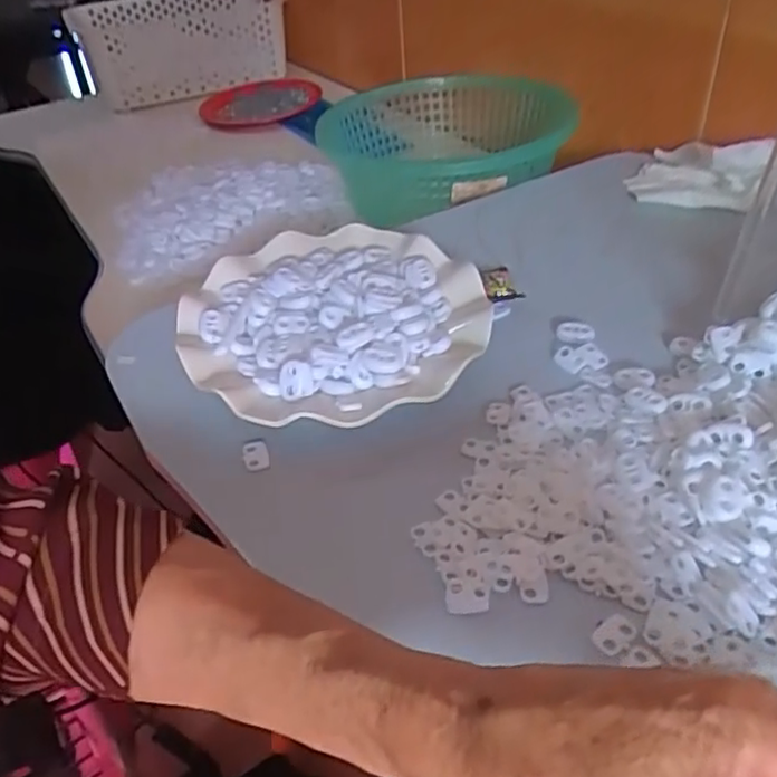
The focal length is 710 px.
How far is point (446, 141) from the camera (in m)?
0.62
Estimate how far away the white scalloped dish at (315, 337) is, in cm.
41.9
